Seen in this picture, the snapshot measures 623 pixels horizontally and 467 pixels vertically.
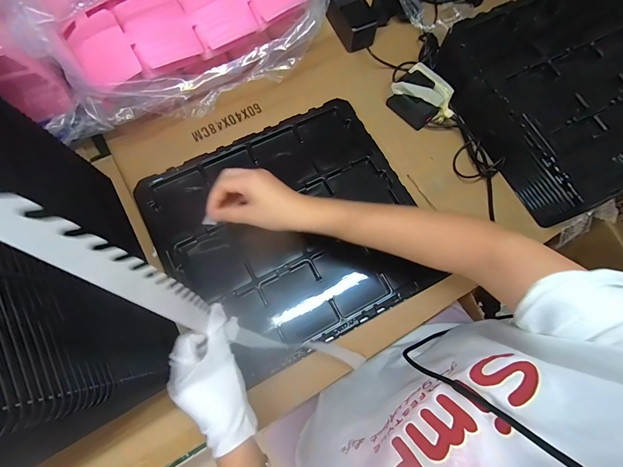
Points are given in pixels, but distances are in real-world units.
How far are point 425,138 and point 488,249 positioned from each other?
0.256 m

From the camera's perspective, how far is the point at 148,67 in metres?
0.415

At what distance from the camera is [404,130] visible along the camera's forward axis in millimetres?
538

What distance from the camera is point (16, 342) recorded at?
19.5cm

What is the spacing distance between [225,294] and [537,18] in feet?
2.108

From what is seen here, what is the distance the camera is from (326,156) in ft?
1.732

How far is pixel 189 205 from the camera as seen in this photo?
19.27 inches

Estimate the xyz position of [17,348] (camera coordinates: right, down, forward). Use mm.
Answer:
(-176, 69, 194)

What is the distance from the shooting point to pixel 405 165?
1.718 feet

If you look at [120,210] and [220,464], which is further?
[120,210]

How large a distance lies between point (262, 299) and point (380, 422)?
209mm

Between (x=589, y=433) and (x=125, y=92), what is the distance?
1.801ft

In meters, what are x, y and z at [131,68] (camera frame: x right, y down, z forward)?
(-0.224, -0.206, 0.404)

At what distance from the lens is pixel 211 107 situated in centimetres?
43.0

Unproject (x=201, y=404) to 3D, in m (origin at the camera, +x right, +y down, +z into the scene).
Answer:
(-0.117, 0.182, 0.344)

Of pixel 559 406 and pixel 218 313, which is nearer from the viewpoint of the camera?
pixel 559 406

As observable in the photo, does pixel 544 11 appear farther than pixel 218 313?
Yes

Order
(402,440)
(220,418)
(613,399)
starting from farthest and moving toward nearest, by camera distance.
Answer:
(220,418) → (402,440) → (613,399)

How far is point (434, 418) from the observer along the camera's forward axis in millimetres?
285

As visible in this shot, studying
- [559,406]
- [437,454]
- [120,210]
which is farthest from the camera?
[120,210]

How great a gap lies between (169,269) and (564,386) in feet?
1.480

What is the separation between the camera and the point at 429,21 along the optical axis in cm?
59.8

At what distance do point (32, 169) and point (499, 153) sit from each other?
59.9 cm
